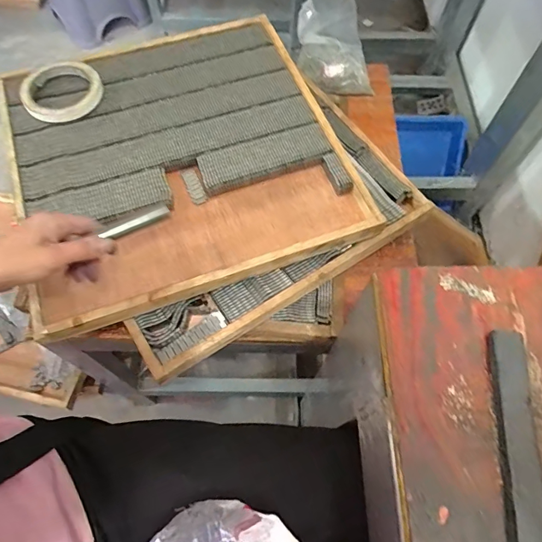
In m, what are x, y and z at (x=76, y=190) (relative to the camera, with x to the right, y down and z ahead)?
(-0.237, -0.098, 0.530)

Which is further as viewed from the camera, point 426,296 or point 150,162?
point 150,162

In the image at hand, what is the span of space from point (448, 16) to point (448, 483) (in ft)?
4.47

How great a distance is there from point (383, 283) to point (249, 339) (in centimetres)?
24.5

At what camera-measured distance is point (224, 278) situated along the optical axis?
1.585ft

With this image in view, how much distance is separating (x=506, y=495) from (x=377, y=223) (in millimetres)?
311

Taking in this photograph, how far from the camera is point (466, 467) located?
0.27 metres

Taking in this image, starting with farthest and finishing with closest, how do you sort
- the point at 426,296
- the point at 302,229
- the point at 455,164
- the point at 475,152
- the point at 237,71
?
the point at 455,164, the point at 475,152, the point at 237,71, the point at 302,229, the point at 426,296

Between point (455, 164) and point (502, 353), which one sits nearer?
point (502, 353)

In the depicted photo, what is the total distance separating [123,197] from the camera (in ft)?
1.73

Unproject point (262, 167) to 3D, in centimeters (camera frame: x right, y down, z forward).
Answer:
(-1.1, -13.0, 54.5)

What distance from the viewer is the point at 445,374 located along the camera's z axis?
0.984 feet

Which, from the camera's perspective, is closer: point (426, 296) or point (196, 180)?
point (426, 296)

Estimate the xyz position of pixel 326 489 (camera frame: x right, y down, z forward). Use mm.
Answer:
(56, 220, 439)

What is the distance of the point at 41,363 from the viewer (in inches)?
31.51

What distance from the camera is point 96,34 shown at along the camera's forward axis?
1.53 metres

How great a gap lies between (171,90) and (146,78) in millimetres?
47

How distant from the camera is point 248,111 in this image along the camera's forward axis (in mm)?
581

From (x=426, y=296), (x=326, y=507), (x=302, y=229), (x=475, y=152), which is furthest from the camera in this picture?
(x=475, y=152)

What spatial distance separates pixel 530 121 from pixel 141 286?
0.84 metres

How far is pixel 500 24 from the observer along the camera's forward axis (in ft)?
3.66

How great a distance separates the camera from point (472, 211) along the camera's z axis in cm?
117.5

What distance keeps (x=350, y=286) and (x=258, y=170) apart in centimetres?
19.1
